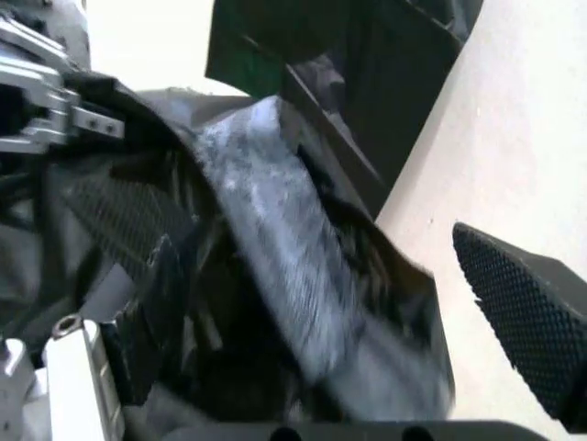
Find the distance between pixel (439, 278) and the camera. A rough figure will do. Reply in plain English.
Approximately 0.38 meters.
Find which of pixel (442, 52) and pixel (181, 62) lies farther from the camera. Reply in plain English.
Pixel (181, 62), by depth.
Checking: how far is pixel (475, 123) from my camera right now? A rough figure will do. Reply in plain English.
The camera is 0.31 meters from pixel (475, 123).
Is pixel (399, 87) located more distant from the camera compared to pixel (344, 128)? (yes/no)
No
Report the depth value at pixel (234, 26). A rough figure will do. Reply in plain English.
I'd estimate 0.38 meters.
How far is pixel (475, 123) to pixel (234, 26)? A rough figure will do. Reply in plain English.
Roughly 0.30 meters.
